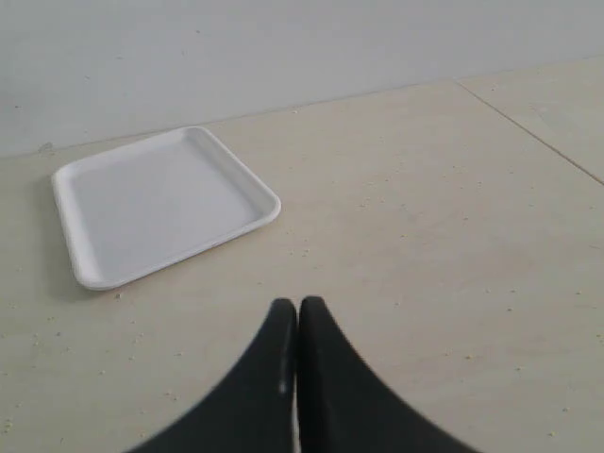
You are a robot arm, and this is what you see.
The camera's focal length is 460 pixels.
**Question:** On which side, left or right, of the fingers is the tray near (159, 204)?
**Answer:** left

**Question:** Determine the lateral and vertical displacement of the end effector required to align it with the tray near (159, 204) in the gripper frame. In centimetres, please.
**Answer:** 14.7 to the left and 10.2 down

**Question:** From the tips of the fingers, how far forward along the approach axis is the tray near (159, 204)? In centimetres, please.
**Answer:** 37.2

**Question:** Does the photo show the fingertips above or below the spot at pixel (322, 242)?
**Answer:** below

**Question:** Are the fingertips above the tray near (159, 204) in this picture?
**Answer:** no

